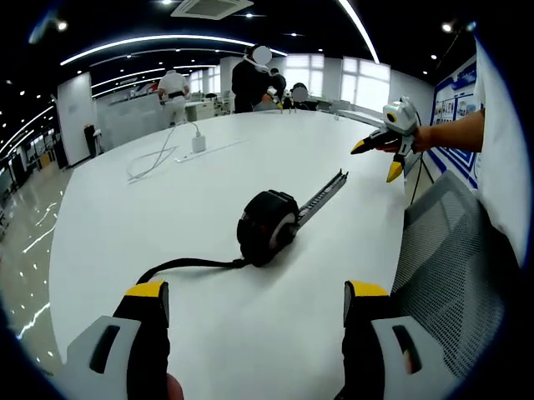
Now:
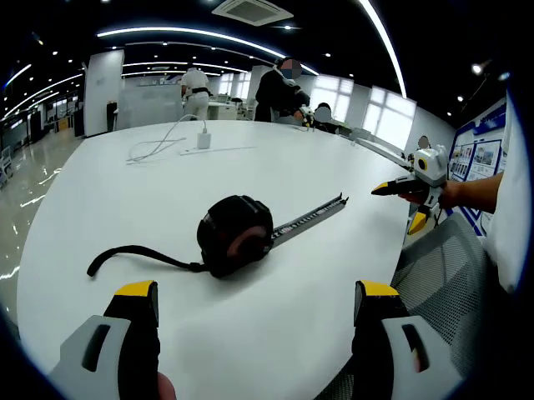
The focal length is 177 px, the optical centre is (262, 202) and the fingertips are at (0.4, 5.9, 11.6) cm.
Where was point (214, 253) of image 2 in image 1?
[254, 247]
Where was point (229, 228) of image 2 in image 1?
[268, 221]
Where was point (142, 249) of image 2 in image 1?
[183, 261]
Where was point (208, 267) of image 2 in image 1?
[249, 261]
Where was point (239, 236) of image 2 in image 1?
[277, 226]
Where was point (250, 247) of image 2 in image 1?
[284, 234]
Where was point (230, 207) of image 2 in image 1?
[264, 202]
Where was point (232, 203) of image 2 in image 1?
[264, 199]
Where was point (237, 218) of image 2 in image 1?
[273, 211]
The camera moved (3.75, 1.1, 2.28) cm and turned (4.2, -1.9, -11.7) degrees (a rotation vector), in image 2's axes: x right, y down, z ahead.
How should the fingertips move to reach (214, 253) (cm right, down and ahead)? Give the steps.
In image 1: (254, 247)
Lens distortion: too large to triangulate
Estimated depth: about 16.5 cm
Right of the camera: about -4.8 cm
Down from the camera: about 5.1 cm
Offset = (right, down, depth) - fingertips = (-4.8, 5.1, 16.5) - (0.4, 5.9, 11.6) = (-5.2, -0.8, 4.9) cm
Would the fingertips close on that exact spot? no
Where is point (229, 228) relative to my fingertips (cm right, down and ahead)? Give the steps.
In image 1: (268, 221)
Lens distortion: small
With the camera's turn undone = (268, 221) rotated by (-4.2, 1.9, 11.7) degrees = (269, 236)
Disparity in x = 269 - 229 = 40 px
Pixels from centre = 269 - 262 = 7 px
Depth = (focal length * move right - pixels from centre * move ahead) / disparity = (177 * 3.75 - 7 * 2.28) / 40 = (663.75 - 15.96) / 40 = 647.79 / 40 = 16.2 cm
Right of the camera = (x - centre x) * depth / focal length = (229 - 262) * 16.2 / 177 = -3.0 cm
Down from the camera = (y - centre y) * depth / focal length = (228 - 202) * 16.2 / 177 = 2.4 cm
Offset = (right, down, depth) - fingertips = (-3.0, 2.4, 16.2) - (0.4, 5.9, 11.6) = (-3.4, -3.5, 4.6) cm
Would the fingertips close on that exact spot? no
